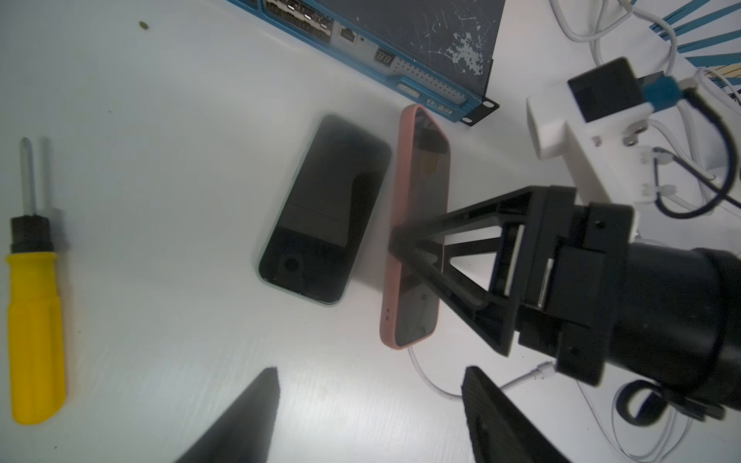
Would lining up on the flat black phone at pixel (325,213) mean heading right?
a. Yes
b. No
b
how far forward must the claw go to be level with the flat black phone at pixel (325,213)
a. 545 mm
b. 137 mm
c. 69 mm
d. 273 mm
b
